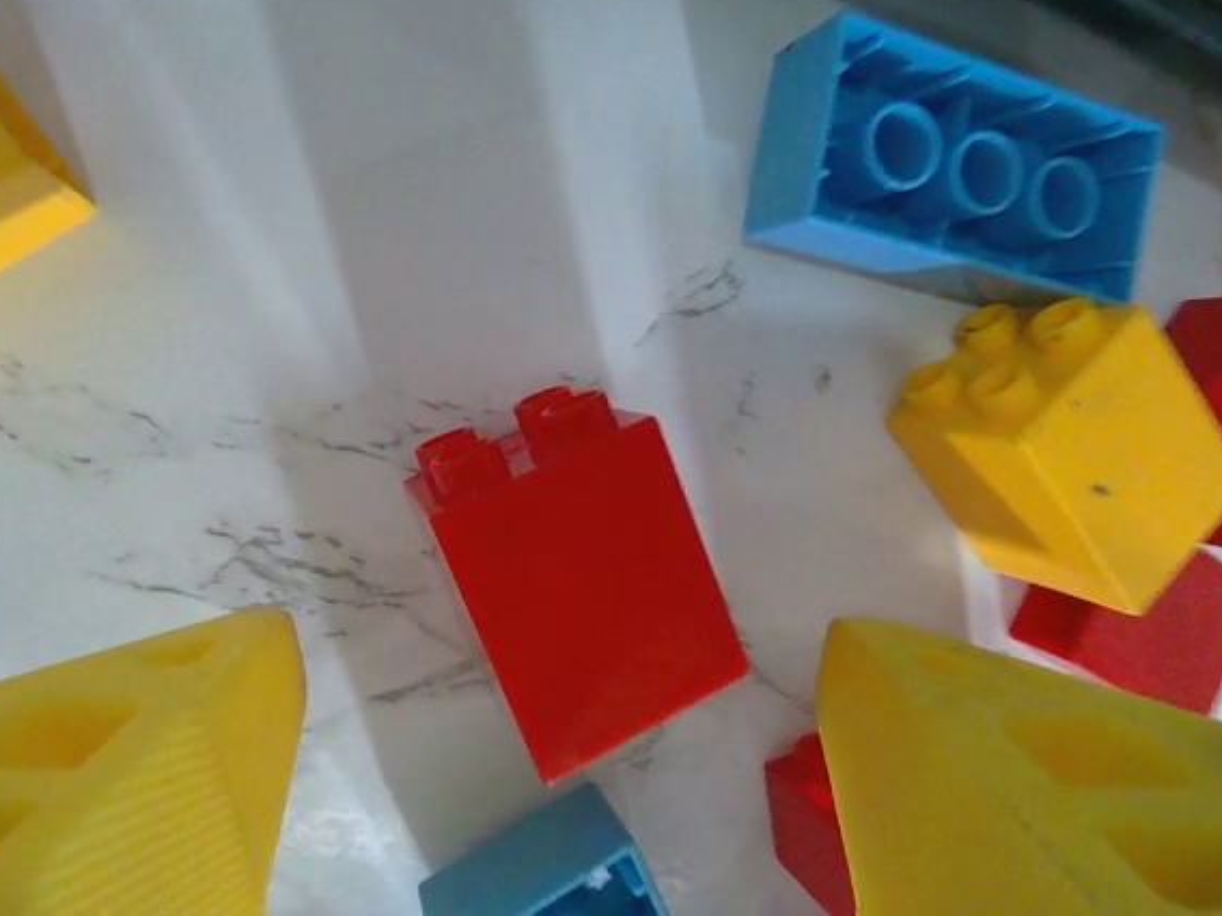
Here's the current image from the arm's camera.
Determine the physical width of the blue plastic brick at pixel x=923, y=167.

37 millimeters

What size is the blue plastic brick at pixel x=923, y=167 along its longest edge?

66 millimeters

